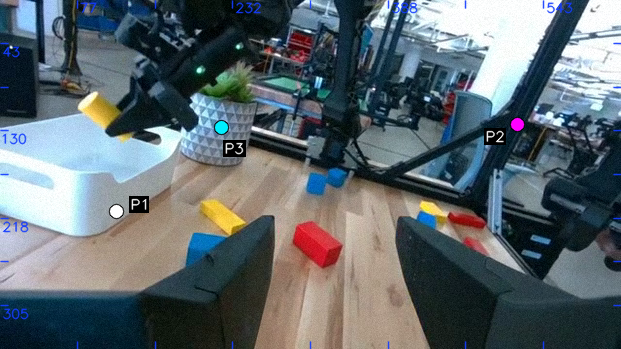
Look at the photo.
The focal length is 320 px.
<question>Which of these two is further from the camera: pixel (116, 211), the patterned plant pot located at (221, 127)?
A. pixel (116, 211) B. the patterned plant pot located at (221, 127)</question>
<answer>B.</answer>
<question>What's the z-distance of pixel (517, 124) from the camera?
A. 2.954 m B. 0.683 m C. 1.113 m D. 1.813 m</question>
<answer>B.</answer>
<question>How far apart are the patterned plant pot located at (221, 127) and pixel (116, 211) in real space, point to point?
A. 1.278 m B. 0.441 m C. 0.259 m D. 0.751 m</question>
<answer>C.</answer>
